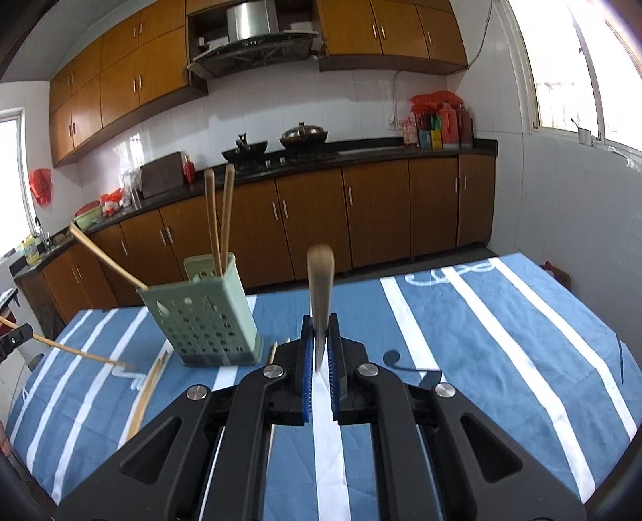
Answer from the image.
| camera range to pixel 354,51 | 1.18 metres |
| pixel 529,209 depth from viewpoint | 1.18 metres |
| depth reading for pixel 457,172 | 1.41 metres |
| pixel 309,146 camera range | 1.49 metres |
| estimated depth of pixel 275,154 | 1.67 metres |
| pixel 310,49 observed depth | 1.29 metres |
| pixel 425,77 distance from viewpoint | 1.58 metres |
